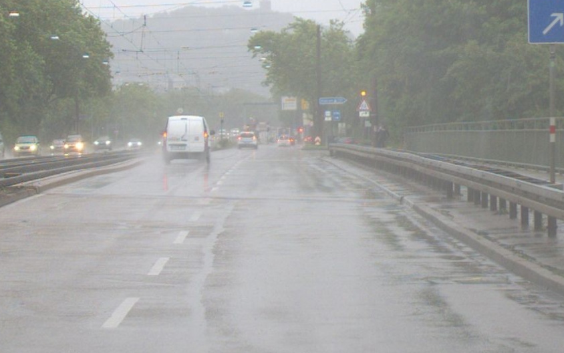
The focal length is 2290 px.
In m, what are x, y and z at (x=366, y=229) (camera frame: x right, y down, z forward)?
(1.02, 0.64, 27.79)

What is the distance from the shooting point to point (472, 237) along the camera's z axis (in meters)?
27.7

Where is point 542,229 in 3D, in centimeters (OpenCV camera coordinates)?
(315, 63, 2761)

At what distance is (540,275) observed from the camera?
90.8 feet

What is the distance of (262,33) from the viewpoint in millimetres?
27681

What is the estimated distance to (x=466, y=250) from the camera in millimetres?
27758

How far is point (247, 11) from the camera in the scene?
2774 cm

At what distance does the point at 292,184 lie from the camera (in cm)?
2787

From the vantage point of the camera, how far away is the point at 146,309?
1839 cm

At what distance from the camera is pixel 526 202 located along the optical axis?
33123 mm

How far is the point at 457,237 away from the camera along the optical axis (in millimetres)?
27689

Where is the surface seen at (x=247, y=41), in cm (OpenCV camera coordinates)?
(-41, -163, 2774)
